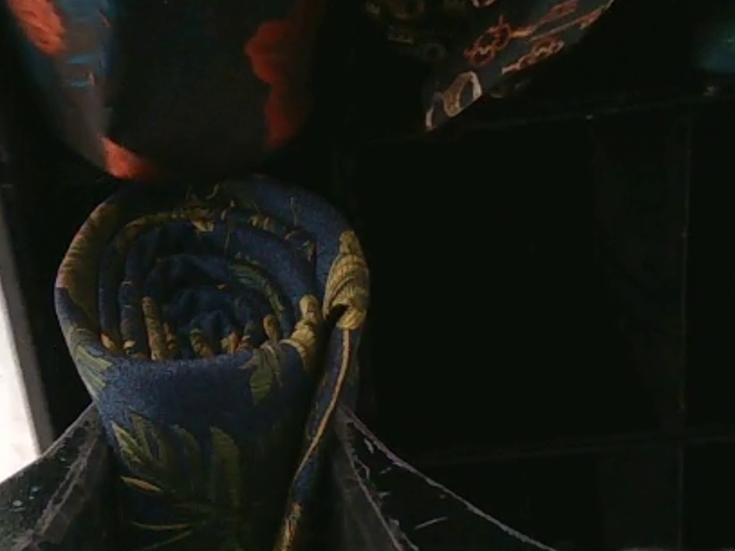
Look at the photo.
### Let me know the depth of the spot at <177, 344>.
A) 13 centimetres
B) 2 centimetres
C) 3 centimetres
D) 7 centimetres
A)

### How far off is the spot at <112, 354> from whoever took this picture?
A) 11 centimetres
B) 23 centimetres
A)

### Which of the spot at <136, 20> and the spot at <719, 24> is at the greater distance from the camera?
A) the spot at <136, 20>
B) the spot at <719, 24>
B)

### Less than 10 centimetres between the lens and the spot at <678, 524>?
A) Yes
B) No
B)

### Please estimate how far the spot at <112, 354> lies from the spot at <136, 20>.
A) 3 centimetres
B) 6 centimetres
B)

